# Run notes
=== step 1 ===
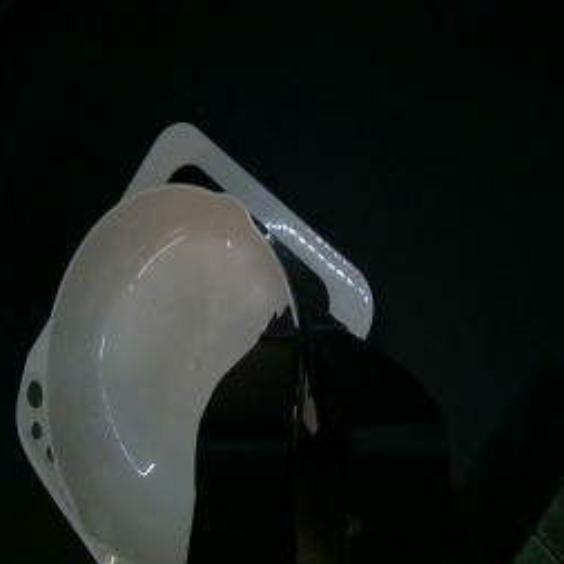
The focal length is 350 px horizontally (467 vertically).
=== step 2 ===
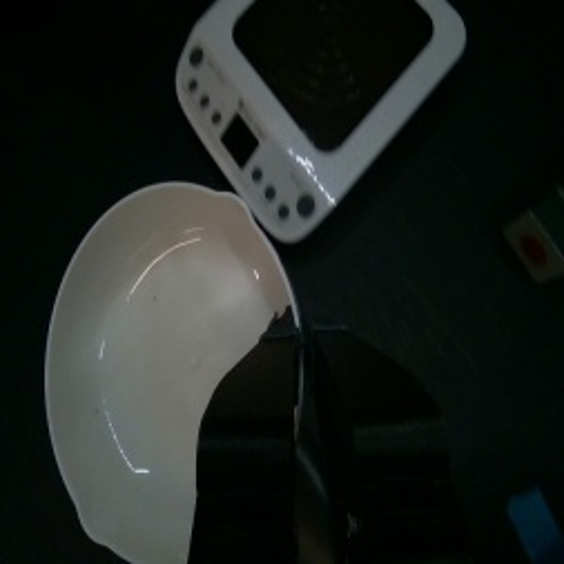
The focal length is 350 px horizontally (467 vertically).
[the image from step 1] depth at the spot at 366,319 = 16.8 centimeters.
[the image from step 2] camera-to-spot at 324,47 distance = 24.4 centimeters.
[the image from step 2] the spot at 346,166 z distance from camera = 23.0 centimeters.
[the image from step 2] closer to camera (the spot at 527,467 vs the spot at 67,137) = The spot at 527,467.
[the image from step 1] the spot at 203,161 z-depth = 19.5 centimeters.
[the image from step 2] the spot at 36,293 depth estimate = 27.6 centimeters.
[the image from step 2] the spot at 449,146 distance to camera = 25.9 centimeters.
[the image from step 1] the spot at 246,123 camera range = 19.8 centimeters.
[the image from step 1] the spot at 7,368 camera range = 21.7 centimeters.
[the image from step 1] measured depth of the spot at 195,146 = 19.8 centimeters.
